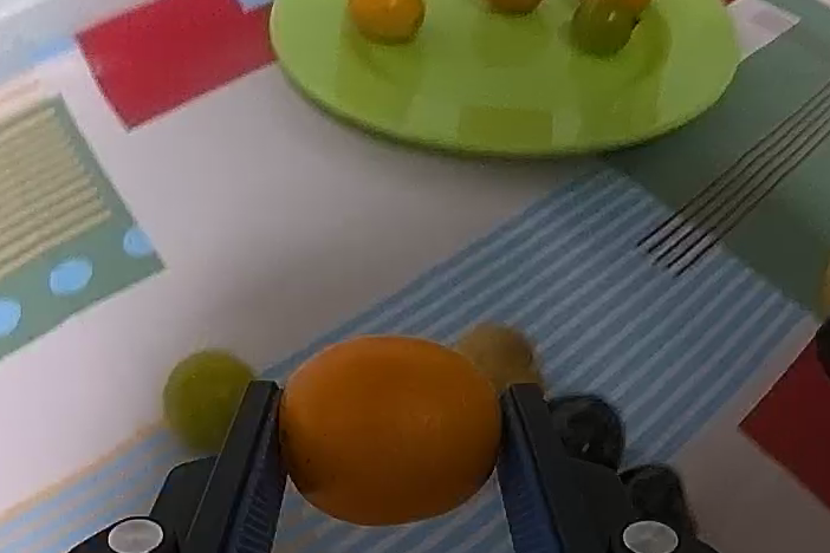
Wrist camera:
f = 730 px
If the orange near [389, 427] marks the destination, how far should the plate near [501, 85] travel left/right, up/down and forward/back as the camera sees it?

left: 4.6cm, down: 8.4cm and back: 19.9cm

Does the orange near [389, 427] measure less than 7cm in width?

yes

